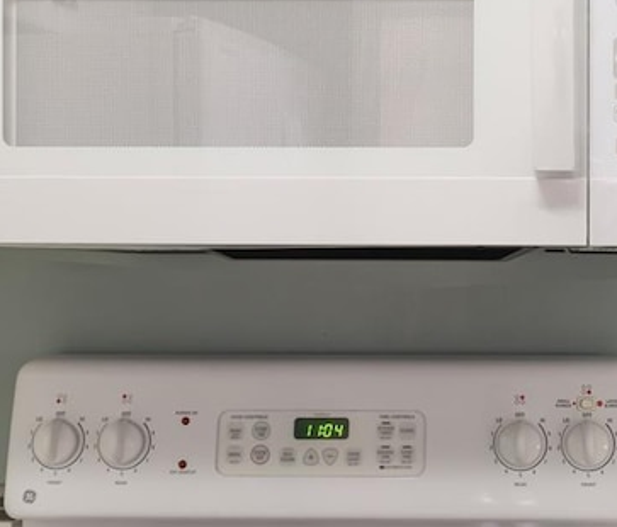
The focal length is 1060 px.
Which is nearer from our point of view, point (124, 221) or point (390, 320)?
point (124, 221)

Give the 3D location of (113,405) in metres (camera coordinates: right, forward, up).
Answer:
(-0.21, 1.15, -0.15)

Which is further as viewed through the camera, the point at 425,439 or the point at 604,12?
the point at 425,439

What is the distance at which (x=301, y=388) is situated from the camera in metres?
1.14

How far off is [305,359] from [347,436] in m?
0.10

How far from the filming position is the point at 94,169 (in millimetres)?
868

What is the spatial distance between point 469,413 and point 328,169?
0.39m

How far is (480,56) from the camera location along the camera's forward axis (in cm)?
85

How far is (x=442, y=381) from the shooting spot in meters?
1.14

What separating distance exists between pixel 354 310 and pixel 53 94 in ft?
1.57

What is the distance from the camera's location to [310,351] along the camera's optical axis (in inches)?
48.4

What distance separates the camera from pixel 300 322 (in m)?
1.23

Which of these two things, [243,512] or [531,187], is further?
[243,512]

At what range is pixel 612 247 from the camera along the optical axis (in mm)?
872

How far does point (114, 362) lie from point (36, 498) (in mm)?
164

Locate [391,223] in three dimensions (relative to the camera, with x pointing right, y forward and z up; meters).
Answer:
(0.07, 0.85, 0.03)

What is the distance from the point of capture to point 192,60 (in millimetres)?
878

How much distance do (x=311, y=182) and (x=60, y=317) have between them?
20.0 inches

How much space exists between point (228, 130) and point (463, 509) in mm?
491

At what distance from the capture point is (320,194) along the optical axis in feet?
2.80

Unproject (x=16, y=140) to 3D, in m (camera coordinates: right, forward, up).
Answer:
(-0.24, 0.88, 0.10)
